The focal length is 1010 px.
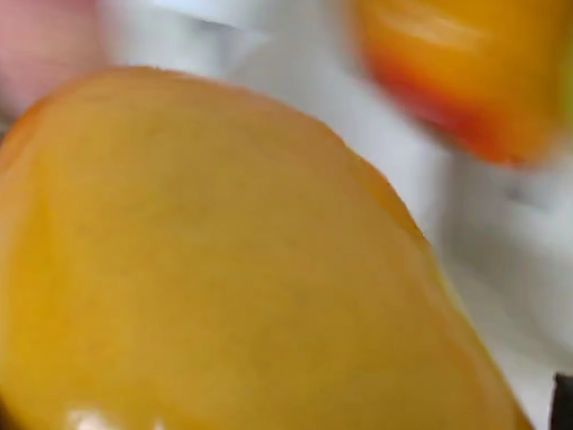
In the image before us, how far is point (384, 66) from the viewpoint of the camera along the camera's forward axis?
0.332 m

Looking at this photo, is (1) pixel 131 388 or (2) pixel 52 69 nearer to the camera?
(1) pixel 131 388

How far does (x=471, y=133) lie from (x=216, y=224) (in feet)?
0.809

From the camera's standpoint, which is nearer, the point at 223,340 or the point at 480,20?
the point at 223,340

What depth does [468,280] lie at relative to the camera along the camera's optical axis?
0.371 m

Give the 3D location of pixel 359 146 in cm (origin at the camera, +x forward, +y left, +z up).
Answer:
(36.2, -2.6, 2.5)

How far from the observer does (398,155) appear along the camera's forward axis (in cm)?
35.5

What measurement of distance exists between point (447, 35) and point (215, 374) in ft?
0.782

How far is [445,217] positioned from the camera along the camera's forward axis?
0.374 meters

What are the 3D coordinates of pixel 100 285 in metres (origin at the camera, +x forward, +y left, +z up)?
(0.098, 0.018, -0.007)

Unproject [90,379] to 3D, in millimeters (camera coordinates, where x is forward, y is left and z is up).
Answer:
(93, 18, -15)

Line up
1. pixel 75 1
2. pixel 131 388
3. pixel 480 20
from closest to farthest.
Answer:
pixel 131 388, pixel 480 20, pixel 75 1

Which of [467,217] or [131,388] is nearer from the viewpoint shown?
[131,388]

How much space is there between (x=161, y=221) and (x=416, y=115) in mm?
251

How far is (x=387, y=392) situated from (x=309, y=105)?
0.907ft

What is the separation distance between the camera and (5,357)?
0.105 m

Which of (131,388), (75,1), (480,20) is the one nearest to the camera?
(131,388)

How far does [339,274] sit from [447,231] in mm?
280

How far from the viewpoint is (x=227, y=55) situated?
29.7 cm

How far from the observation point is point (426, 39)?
31.5cm

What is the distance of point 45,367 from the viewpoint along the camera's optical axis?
98 millimetres

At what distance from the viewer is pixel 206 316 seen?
0.307ft

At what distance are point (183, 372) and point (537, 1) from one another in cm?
24.2
